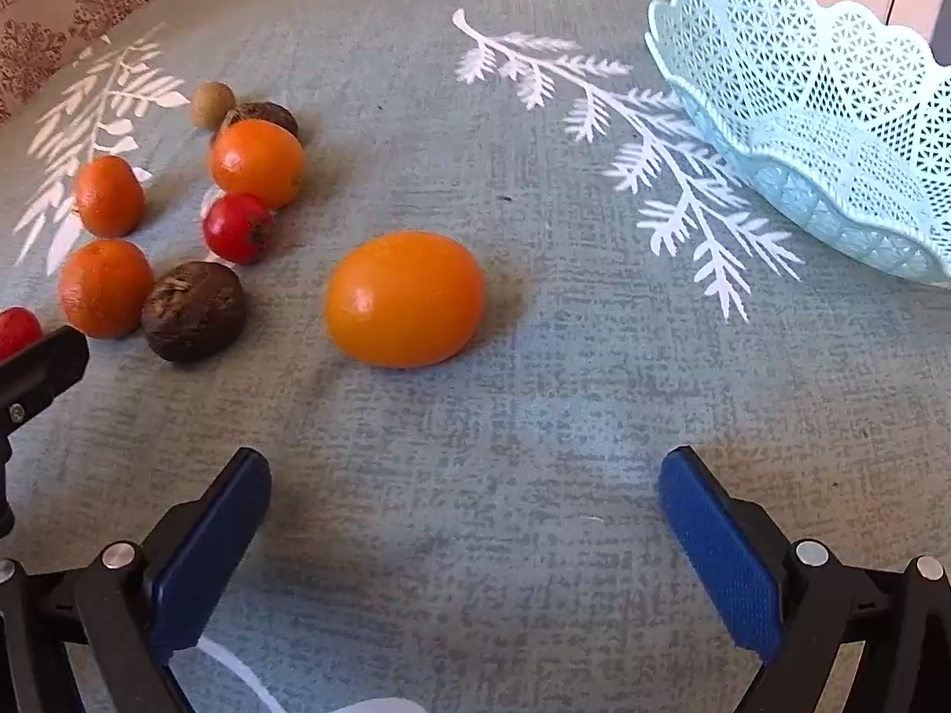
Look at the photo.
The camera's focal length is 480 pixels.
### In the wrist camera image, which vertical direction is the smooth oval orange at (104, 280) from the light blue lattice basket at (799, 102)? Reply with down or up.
down

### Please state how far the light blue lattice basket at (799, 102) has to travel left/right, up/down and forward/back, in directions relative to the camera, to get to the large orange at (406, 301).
20.0 centimeters left / 11.5 centimeters down / 7.8 centimeters back

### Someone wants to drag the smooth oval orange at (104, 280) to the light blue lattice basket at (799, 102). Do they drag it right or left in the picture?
right

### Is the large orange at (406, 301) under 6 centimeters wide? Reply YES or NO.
YES

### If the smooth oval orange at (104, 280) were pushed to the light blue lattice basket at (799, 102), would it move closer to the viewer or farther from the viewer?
farther

